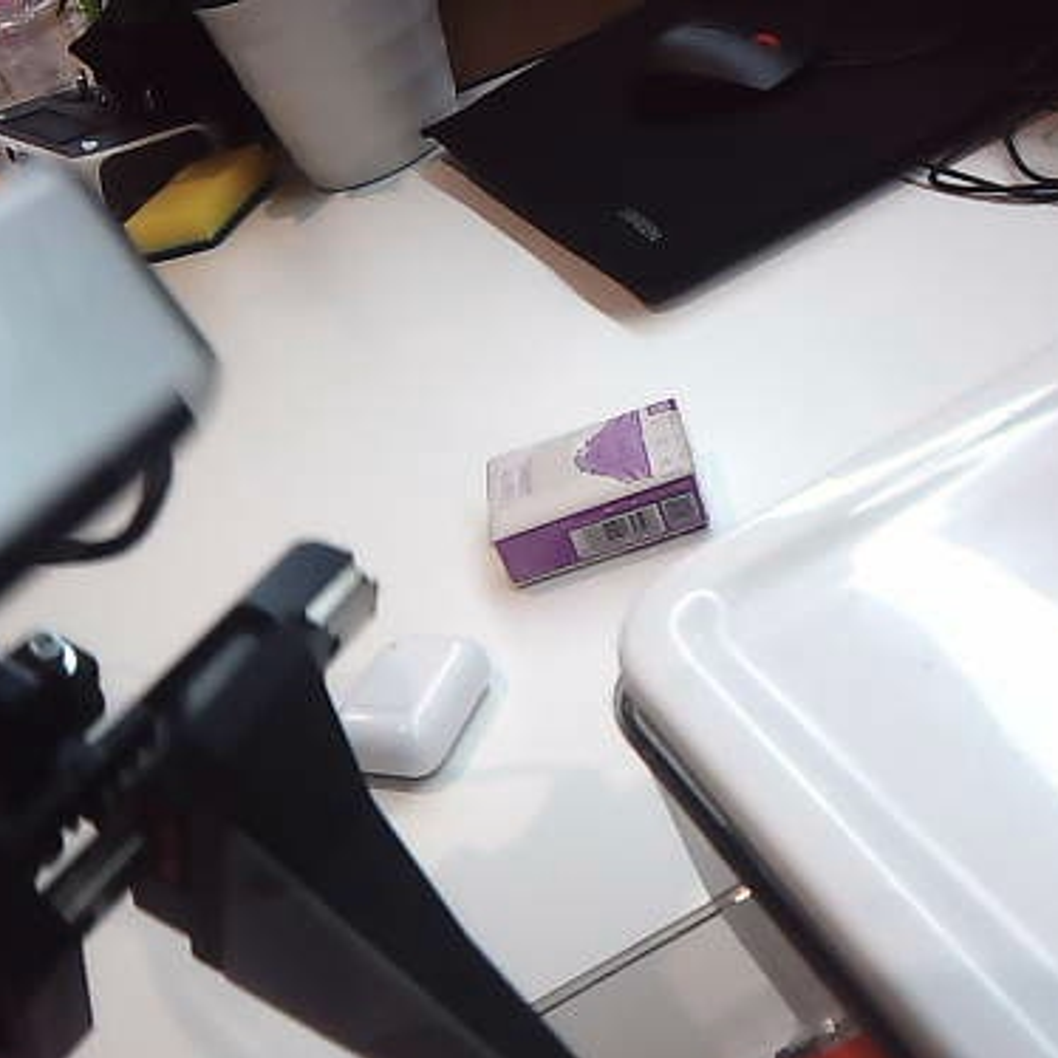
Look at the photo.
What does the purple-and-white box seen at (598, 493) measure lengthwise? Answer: about 73 mm
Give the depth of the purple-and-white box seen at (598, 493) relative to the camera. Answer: about 446 mm
